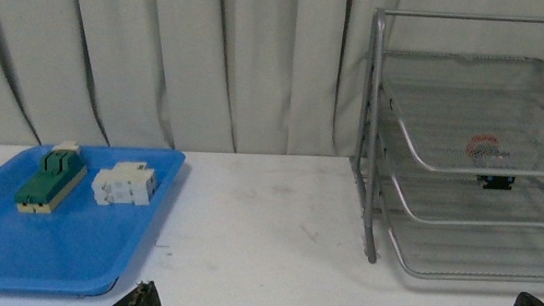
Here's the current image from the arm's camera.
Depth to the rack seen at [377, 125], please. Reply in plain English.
I'd estimate 52.2 cm.
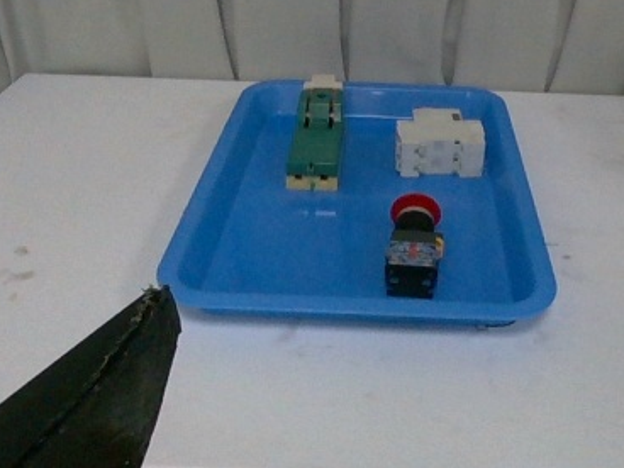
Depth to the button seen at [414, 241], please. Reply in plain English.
I'd estimate 46.8 cm.
